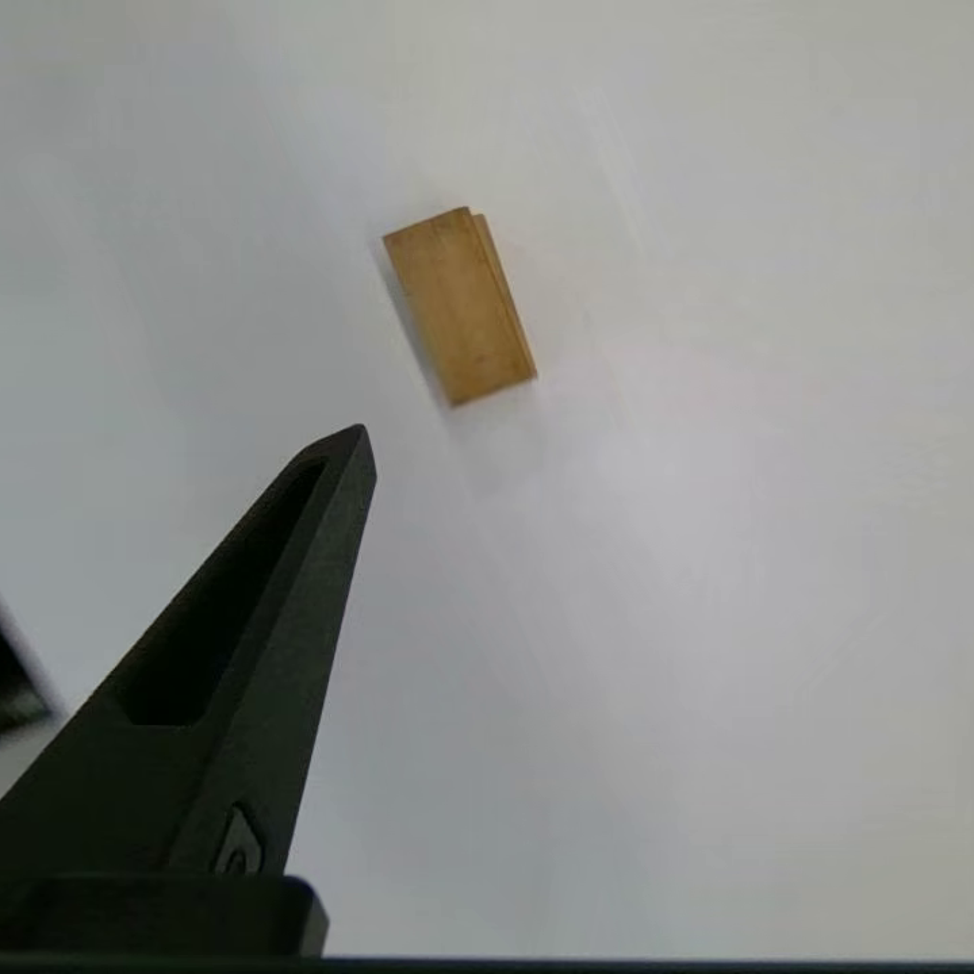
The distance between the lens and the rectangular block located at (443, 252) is 308 mm.
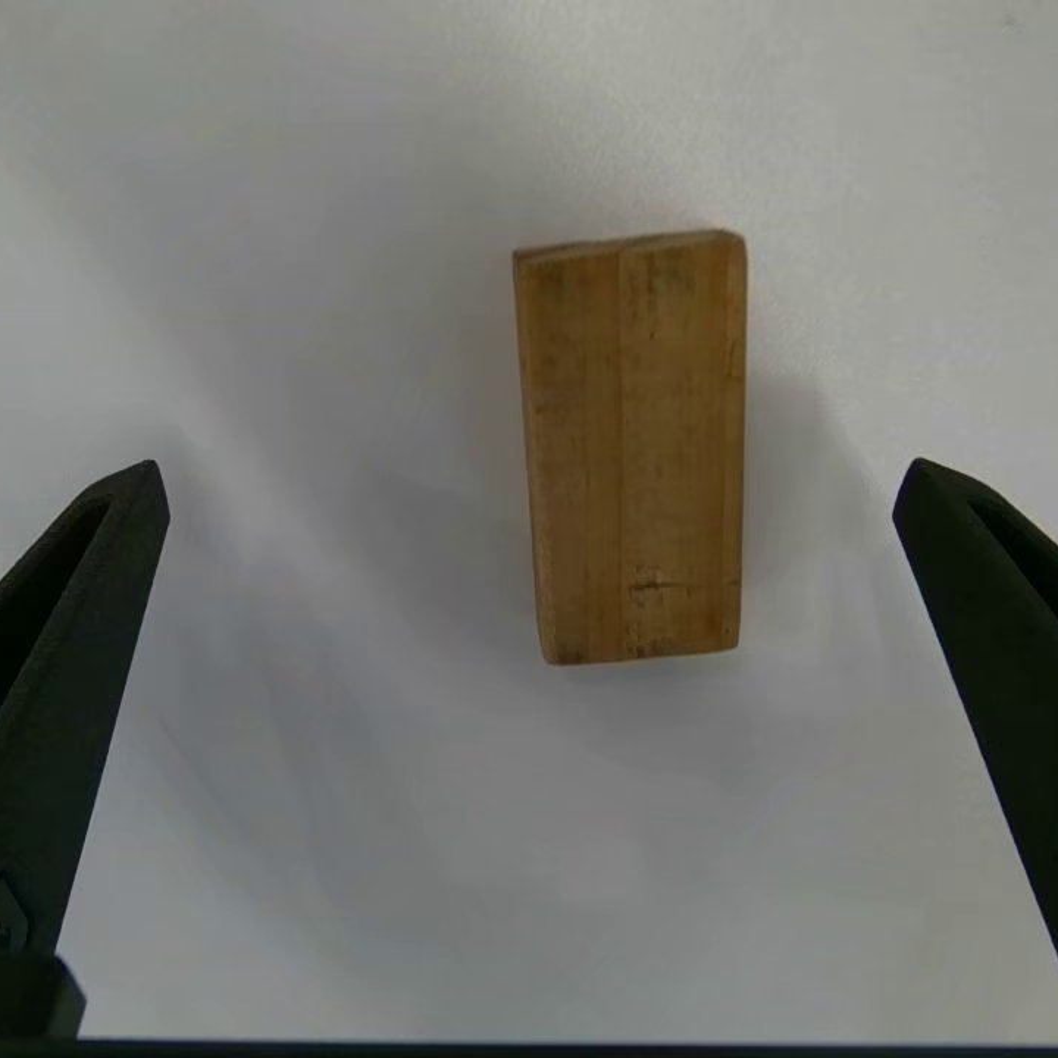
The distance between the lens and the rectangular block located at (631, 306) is 132 mm.
